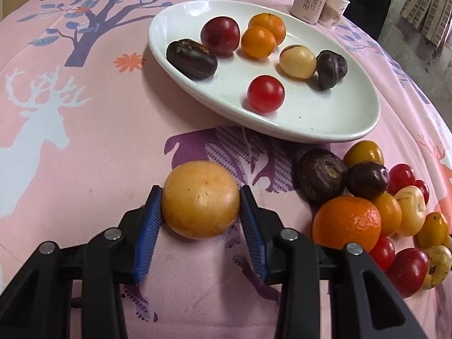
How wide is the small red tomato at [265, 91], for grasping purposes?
0.028 m
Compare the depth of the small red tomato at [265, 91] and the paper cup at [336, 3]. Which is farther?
the paper cup
